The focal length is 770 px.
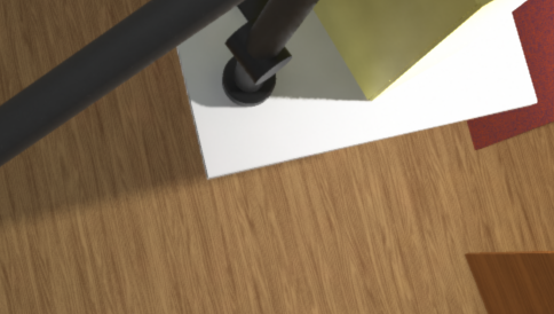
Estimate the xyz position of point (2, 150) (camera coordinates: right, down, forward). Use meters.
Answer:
(-0.270, -0.006, 0.757)

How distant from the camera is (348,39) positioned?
4.006 ft

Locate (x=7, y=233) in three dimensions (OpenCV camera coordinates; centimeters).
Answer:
(-73.0, 20.6, 208.8)

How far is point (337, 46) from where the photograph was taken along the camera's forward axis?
4.234ft

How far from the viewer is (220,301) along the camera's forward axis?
6.987 ft

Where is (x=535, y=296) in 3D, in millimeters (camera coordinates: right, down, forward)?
(613, 330, 1855)

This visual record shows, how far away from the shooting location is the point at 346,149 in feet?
7.30

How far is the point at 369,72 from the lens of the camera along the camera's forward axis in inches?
47.87

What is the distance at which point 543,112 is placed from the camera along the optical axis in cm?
182.0

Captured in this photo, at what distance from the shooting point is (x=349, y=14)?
1157 millimetres

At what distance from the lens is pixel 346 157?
2.22m

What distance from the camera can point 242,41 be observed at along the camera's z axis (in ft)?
3.45
